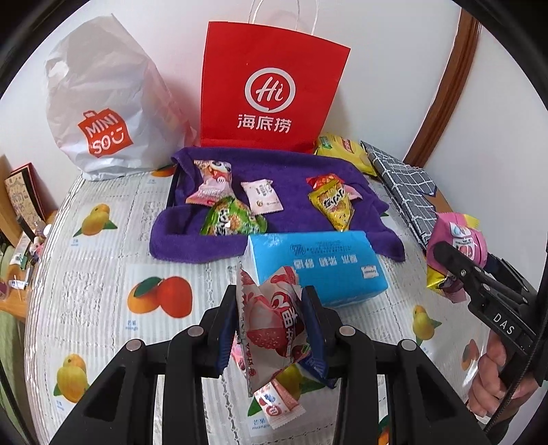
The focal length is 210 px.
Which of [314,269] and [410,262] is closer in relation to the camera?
[314,269]

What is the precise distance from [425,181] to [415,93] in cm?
27.9

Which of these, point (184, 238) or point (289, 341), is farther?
point (184, 238)

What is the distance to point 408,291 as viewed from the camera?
28.6 cm

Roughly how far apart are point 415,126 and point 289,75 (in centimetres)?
52.2

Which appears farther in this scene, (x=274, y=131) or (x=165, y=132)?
(x=274, y=131)

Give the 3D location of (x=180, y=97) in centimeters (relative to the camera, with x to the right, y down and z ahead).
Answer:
(-19.1, -29.9, 34.4)

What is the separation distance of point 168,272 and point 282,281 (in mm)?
178

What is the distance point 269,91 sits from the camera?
0.29m

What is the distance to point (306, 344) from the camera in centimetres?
10.0

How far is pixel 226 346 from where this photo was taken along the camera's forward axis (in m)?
0.08

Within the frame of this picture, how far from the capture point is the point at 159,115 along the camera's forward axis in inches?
10.31

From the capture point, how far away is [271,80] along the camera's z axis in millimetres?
271

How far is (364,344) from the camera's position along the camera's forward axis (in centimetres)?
6.5

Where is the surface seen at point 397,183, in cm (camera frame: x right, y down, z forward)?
(28.1, -12.1, 39.5)

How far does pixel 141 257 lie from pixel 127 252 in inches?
0.97

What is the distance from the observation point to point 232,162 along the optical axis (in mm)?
371

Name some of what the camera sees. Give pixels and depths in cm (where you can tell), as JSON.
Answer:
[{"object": "purple towel", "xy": [298, 170], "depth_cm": 40.5}, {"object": "white plastic bag", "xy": [99, 105]}, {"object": "red paper bag", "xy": [270, 89], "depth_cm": 28.4}, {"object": "blue tissue pack", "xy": [322, 267], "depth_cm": 21.1}]
